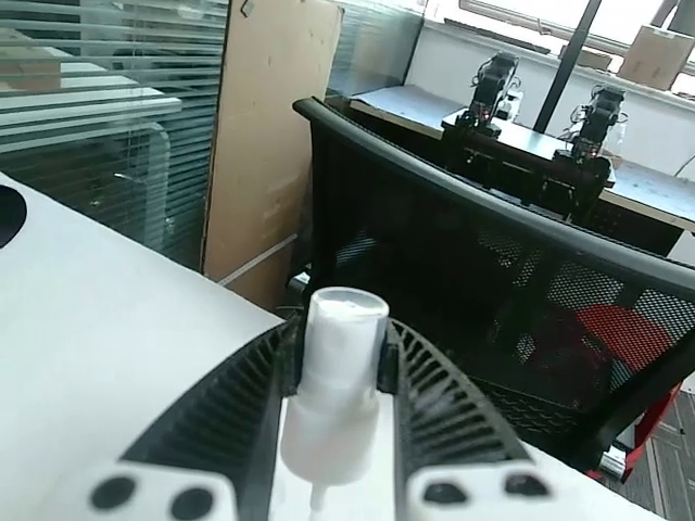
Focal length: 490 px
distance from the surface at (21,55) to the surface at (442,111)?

54.5 inches

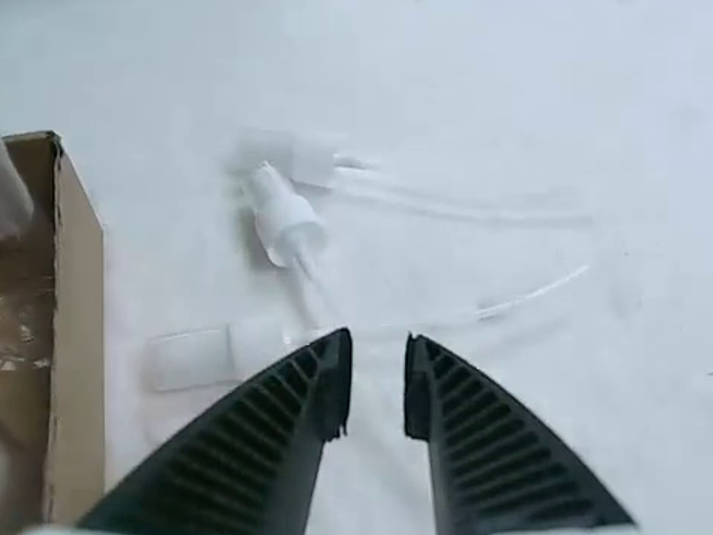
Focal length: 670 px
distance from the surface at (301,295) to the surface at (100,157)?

4.5 inches

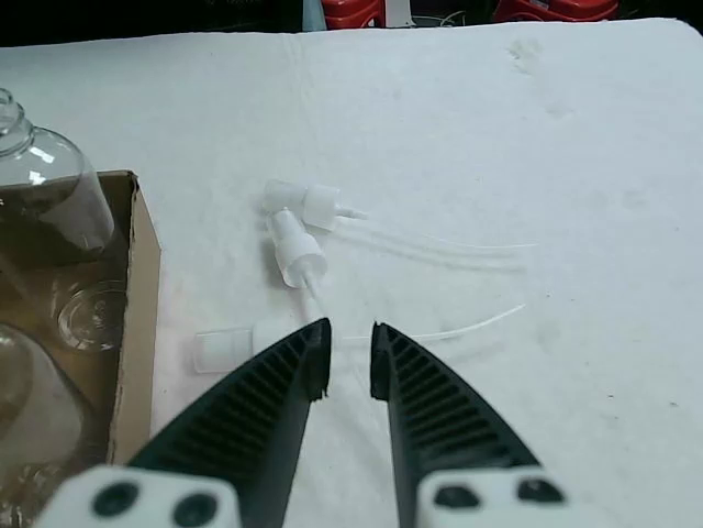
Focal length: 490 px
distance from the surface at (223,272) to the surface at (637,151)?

11.3 inches

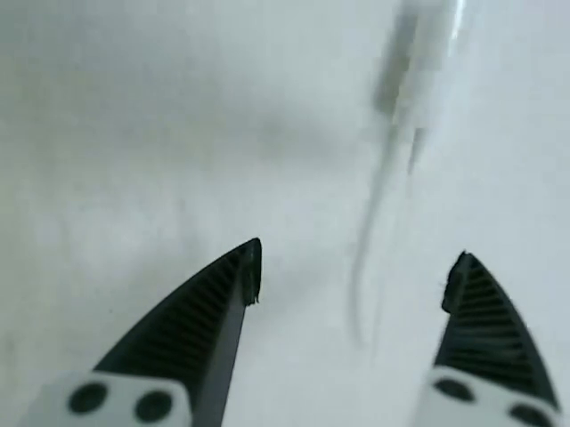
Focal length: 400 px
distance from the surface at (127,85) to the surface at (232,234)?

2.7 inches

